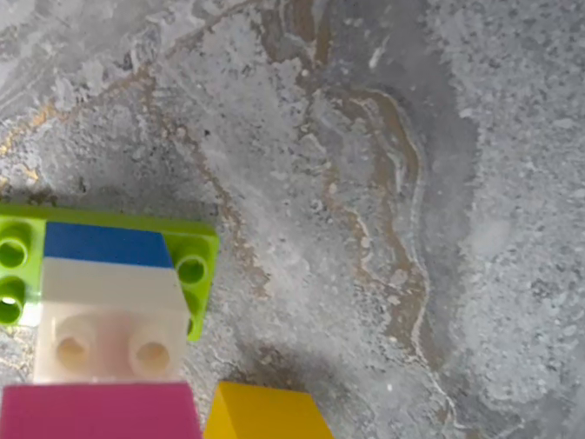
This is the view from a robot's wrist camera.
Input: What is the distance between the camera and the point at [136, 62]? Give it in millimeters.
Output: I'd say 145 mm.
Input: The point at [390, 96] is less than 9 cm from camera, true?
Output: No
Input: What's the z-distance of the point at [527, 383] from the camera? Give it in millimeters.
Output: Maybe 231 mm.
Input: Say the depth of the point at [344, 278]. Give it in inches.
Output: Looks like 7.5 in.
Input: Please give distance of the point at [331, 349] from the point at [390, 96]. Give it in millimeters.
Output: Around 76 mm.
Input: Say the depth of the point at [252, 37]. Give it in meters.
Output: 0.154 m or so.
